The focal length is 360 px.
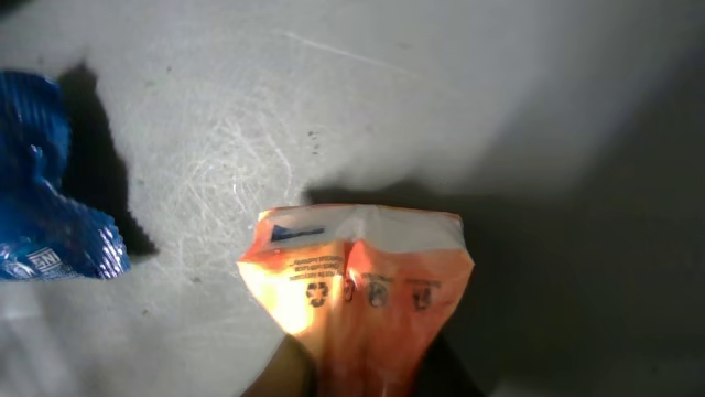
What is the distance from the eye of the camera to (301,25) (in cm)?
8.7

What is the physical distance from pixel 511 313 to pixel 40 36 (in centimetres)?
15.2

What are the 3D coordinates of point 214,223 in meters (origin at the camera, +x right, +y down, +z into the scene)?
(-0.042, 0.007, 0.106)

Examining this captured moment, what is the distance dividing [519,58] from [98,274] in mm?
129

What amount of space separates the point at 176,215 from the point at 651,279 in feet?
0.43

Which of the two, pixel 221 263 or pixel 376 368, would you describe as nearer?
pixel 376 368

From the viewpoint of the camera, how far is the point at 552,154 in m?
0.09

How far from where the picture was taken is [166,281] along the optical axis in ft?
0.38

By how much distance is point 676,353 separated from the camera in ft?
0.31

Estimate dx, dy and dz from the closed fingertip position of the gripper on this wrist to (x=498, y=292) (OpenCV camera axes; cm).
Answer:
(4.0, -0.8, 0.2)

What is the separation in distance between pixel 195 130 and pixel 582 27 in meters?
0.10

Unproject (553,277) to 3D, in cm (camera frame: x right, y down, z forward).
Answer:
(5.2, 2.1, 9.4)

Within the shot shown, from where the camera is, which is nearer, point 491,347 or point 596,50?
point 596,50

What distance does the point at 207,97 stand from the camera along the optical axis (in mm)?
96

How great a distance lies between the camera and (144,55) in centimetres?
9.6

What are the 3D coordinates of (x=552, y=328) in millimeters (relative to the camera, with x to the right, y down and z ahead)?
(54, 35, 98)

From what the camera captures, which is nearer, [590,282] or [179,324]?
[590,282]

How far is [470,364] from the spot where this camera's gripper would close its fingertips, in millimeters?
39

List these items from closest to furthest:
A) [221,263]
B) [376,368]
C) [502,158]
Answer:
[376,368], [502,158], [221,263]

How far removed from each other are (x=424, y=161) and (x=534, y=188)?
0.092ft

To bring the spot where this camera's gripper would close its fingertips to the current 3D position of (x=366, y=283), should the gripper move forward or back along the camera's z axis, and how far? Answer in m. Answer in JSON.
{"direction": "back", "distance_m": 0.027}

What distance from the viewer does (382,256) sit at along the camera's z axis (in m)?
0.07

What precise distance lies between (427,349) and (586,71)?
7.0 centimetres

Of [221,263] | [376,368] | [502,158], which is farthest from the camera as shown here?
[221,263]

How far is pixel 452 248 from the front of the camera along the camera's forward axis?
7.4 cm

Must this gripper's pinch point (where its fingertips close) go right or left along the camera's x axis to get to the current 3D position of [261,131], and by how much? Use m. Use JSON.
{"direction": "left", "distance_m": 0.024}

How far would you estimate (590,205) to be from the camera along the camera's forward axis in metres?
0.09
